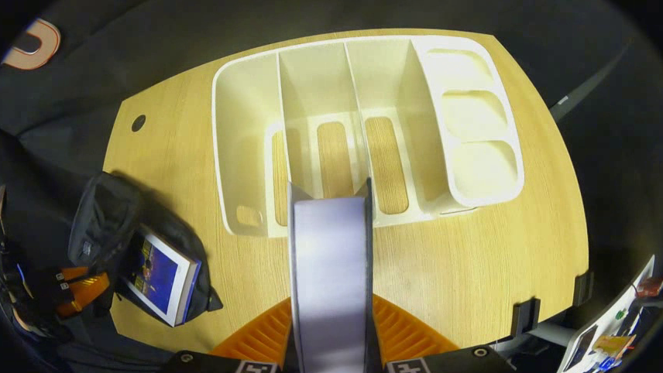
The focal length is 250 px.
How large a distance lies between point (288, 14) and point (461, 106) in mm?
399

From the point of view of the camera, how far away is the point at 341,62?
274 mm

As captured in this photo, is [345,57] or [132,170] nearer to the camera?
[345,57]

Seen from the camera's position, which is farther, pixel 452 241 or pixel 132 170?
pixel 132 170

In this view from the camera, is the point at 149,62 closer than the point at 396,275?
No

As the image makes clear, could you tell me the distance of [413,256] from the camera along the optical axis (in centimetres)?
34.1

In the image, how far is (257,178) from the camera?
0.366m

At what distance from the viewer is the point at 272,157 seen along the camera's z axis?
40.4cm

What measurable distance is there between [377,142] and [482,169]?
194mm

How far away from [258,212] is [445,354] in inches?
12.86

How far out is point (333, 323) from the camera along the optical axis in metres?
0.101

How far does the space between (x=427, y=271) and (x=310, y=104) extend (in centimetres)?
34.0

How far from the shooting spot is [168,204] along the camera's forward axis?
16.71 inches

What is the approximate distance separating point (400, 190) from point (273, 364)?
0.336 metres

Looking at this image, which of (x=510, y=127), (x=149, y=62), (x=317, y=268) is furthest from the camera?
(x=149, y=62)

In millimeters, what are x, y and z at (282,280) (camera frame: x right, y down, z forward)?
(-77, 168, 362)

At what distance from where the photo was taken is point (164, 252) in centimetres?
33.7

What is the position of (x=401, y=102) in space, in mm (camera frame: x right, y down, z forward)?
(108, -148, 354)

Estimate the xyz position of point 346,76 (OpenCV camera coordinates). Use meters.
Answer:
(0.021, -0.166, 0.299)

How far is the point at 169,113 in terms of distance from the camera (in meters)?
0.487

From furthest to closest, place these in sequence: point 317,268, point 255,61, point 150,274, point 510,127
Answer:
point 150,274, point 255,61, point 510,127, point 317,268

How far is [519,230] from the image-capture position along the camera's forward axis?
32.7cm

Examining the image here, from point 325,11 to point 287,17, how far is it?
78mm
